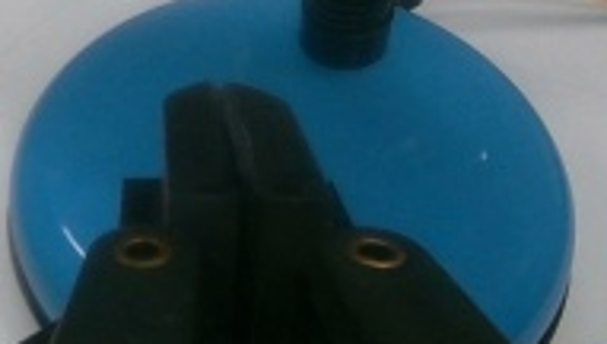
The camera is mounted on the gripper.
Input: Point (115, 240) or point (519, 106), farther from camera?
Output: Point (519, 106).
Input: Does point (402, 301) appear closer to the camera than point (367, 195) in this picture? Reply YES or NO.
Output: YES.
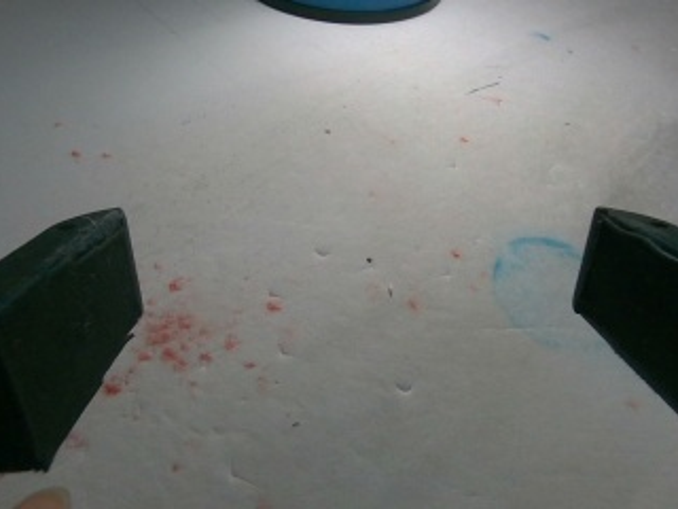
Input: Point (149, 30) or point (327, 321), farther from camera?
Output: Point (149, 30).
Input: Does point (85, 450) appear closer to the camera than point (623, 334) in this picture? Reply YES or NO.
Output: NO.
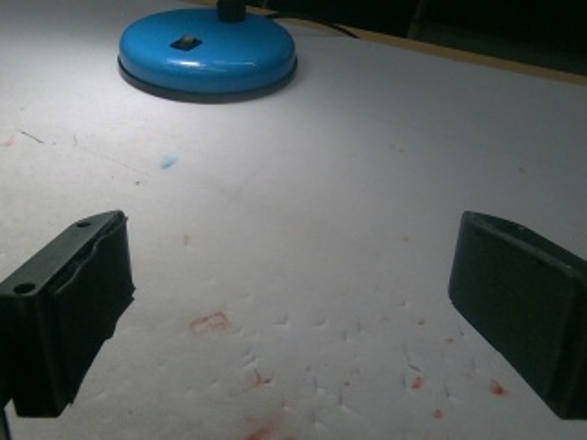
Input: Point (420, 360) or point (248, 158), farther from camera?
Output: Point (248, 158).
Input: Does point (252, 362) appear closer to the camera than point (197, 21) in this picture? Reply YES or NO.
Output: YES.
